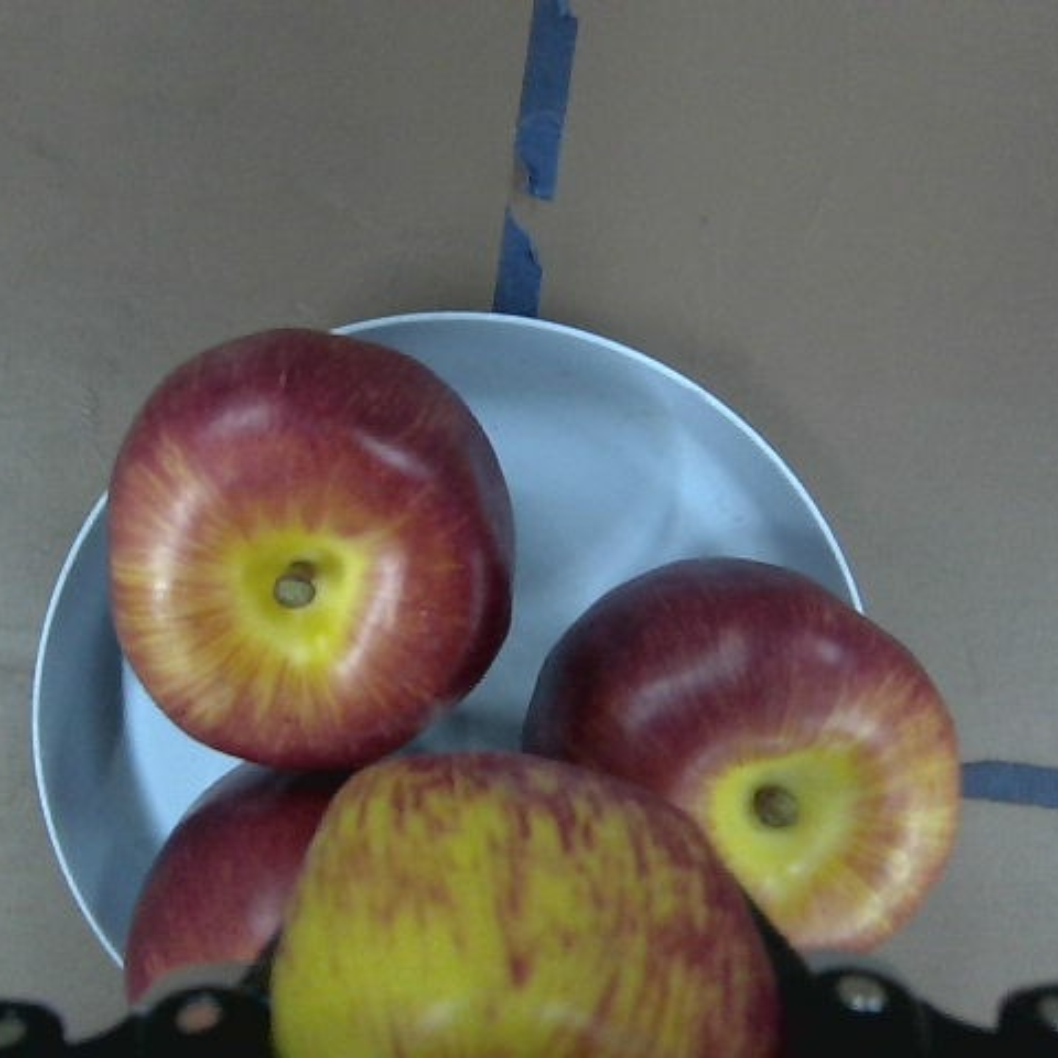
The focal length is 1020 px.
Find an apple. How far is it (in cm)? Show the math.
Pixel: (721, 684)
Edges: (591, 606), (943, 863)
Size in pixels = sqrt((943 - 591)**2 + (863 - 606)**2) = 436 px
Real size ~ 7.4 cm
Distance from the camera = focal length * real size / size in pixels = 1020 * 7.4 / 436 = 17.3 cm
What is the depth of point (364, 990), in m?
0.10
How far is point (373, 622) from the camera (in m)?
0.17
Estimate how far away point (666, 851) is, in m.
0.12
